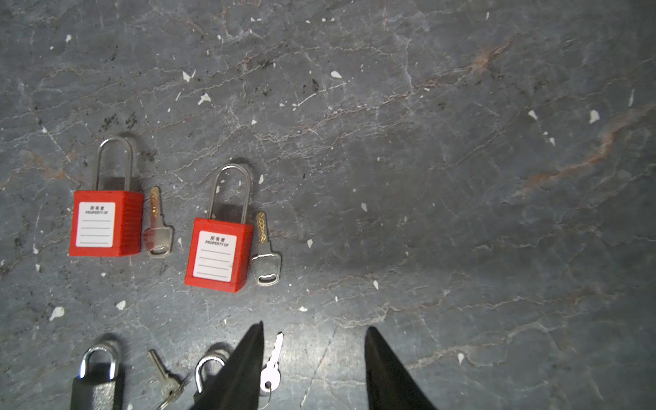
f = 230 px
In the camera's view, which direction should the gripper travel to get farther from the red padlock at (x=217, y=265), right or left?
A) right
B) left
A

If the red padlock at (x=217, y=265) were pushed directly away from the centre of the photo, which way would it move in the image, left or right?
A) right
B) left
B

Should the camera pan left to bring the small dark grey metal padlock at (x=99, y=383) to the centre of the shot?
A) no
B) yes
B

